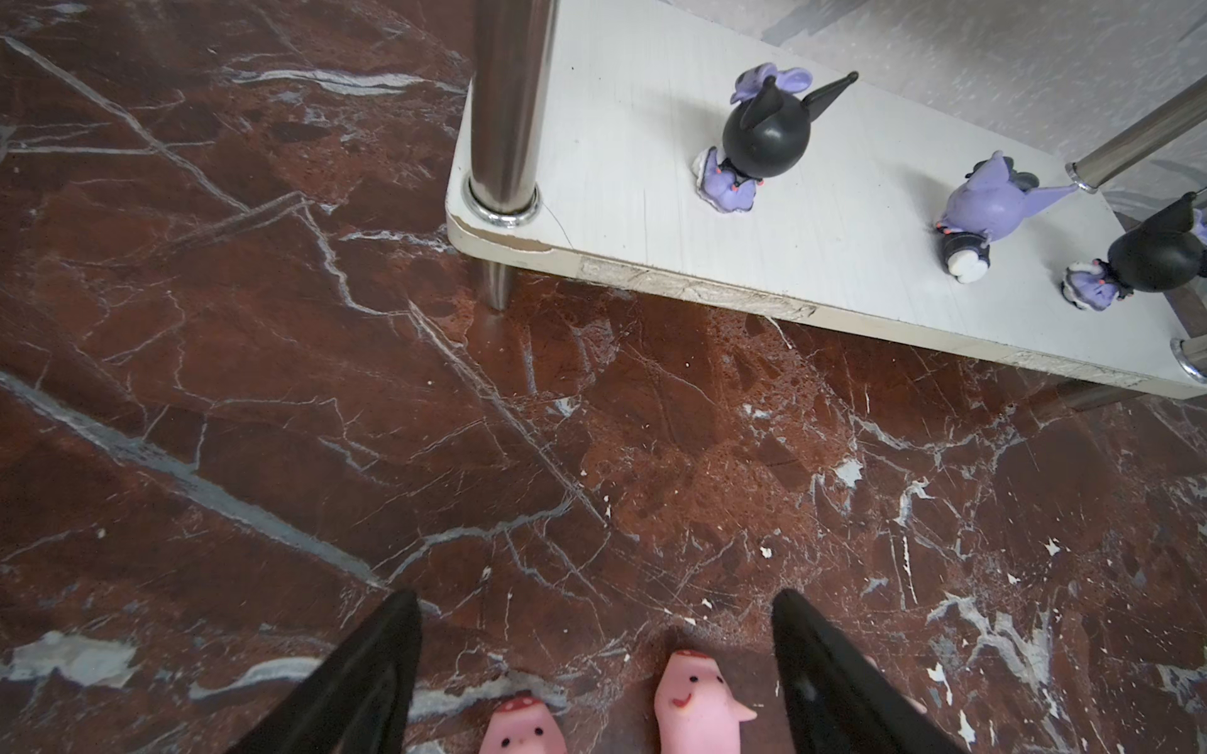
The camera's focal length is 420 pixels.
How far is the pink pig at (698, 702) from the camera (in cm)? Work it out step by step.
Real size: about 3.1 cm
Endpoints: (654, 702), (737, 702)
Apparent size = 737 - 654 = 83 px
Distance = focal length * real size / apparent size = 420 * 3.1 / 83 = 15.7 cm
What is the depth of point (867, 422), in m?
0.27
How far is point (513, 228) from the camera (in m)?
0.17
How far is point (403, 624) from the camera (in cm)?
8.7
